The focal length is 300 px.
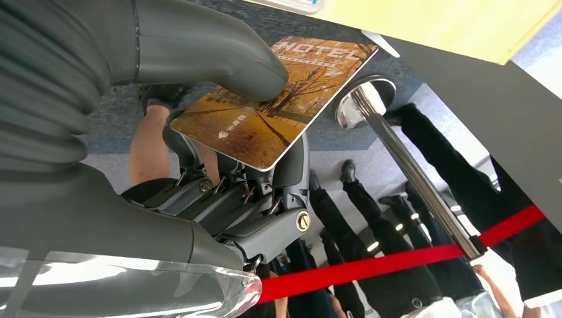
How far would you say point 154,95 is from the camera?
1.031 m

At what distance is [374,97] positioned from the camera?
152.6 centimetres

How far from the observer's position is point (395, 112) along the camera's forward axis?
178.2 centimetres
